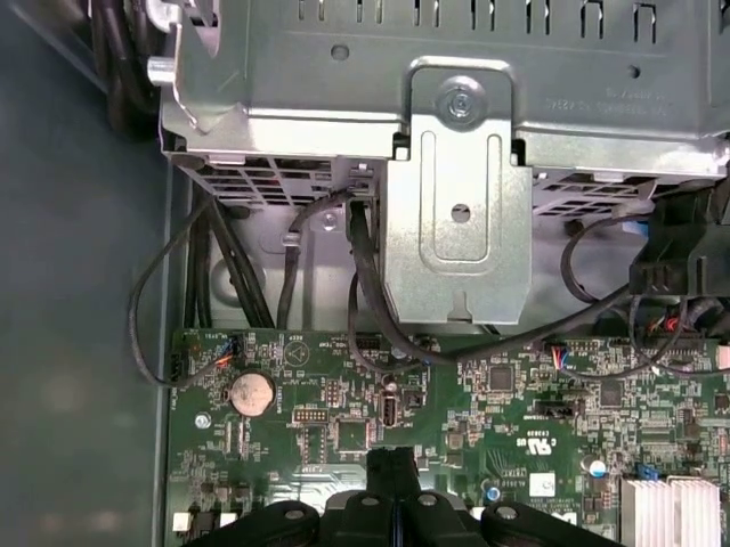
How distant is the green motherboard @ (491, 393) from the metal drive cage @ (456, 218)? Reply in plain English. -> The vector from the metal drive cage to the green motherboard has a length of 11.5 centimetres.
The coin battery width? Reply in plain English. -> A grasp on the coin battery requires a jaw opening of about 2.1 centimetres.
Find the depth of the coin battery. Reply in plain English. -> The distance between the lens and the coin battery is 21.4 centimetres.
